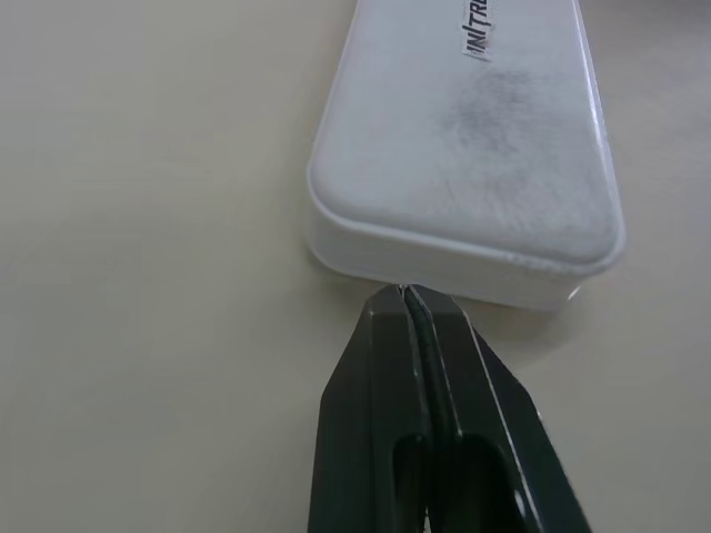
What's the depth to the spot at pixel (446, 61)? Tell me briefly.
12.2 centimeters from the camera.
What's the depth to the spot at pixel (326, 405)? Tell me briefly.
6.8 centimeters from the camera.
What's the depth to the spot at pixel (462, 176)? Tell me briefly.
10.5 centimeters from the camera.
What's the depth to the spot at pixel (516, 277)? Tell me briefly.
10.7 centimeters from the camera.
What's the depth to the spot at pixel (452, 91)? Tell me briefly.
11.7 centimeters from the camera.
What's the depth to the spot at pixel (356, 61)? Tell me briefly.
11.9 centimeters from the camera.
